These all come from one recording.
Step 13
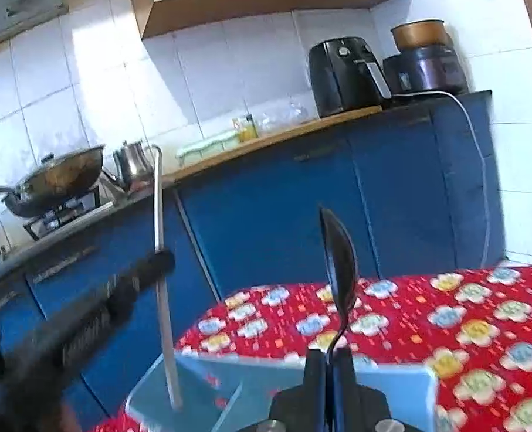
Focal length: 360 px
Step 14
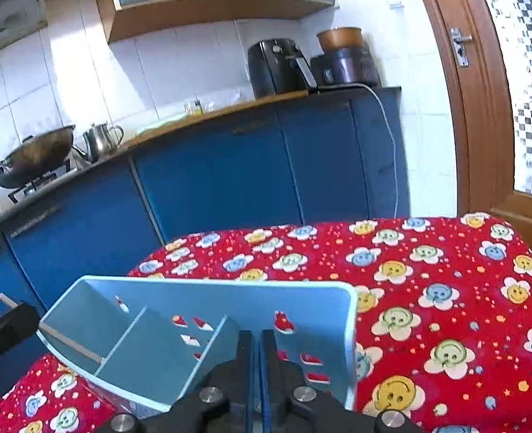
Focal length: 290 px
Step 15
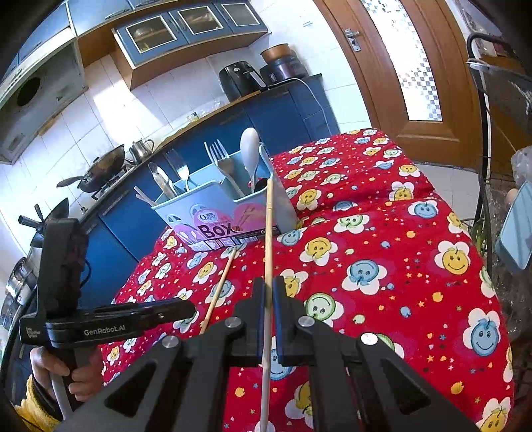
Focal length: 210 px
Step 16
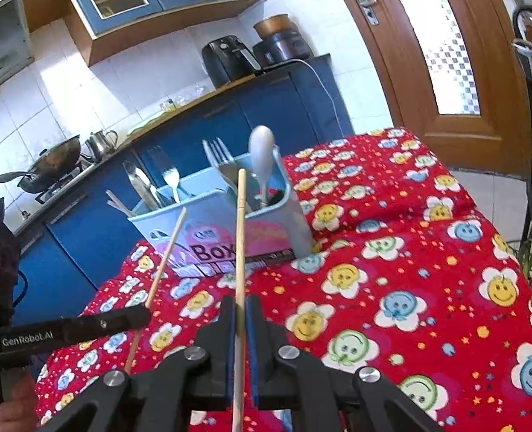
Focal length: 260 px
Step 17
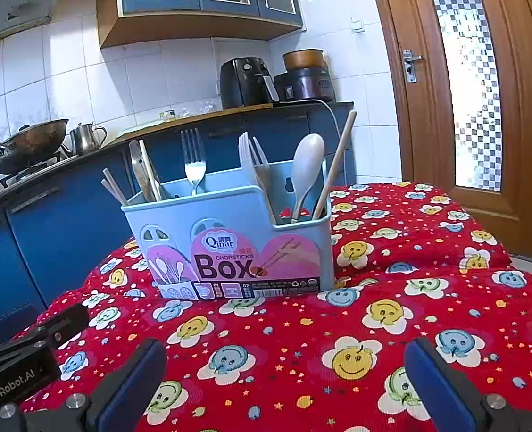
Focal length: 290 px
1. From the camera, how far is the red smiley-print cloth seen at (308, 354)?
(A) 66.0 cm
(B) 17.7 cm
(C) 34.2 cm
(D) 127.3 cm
(B) 17.7 cm
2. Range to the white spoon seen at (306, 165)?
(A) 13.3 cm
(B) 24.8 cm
(B) 24.8 cm
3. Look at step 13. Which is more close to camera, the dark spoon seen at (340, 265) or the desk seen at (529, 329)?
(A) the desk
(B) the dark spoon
(B) the dark spoon
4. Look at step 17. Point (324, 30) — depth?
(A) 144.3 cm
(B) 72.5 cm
(A) 144.3 cm
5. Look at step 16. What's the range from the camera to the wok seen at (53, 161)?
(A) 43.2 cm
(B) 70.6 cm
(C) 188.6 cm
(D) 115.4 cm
(B) 70.6 cm
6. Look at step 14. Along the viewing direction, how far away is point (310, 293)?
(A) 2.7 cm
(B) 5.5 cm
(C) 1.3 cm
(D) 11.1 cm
(D) 11.1 cm
